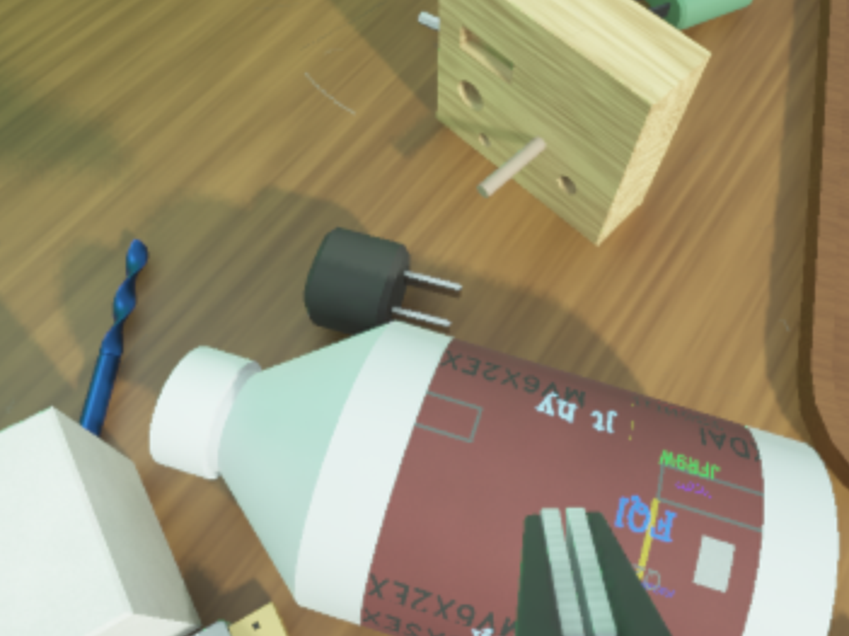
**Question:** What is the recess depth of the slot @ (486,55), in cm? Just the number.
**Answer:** 0.5

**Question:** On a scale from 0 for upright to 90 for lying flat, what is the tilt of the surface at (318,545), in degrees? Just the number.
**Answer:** 46

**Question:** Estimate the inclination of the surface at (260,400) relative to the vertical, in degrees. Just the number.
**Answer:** 52

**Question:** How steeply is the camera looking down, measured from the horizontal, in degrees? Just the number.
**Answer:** 65

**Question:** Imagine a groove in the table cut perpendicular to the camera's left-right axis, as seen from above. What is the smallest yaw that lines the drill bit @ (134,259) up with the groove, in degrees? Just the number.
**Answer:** 4

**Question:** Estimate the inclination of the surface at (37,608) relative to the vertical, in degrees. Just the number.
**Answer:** 90

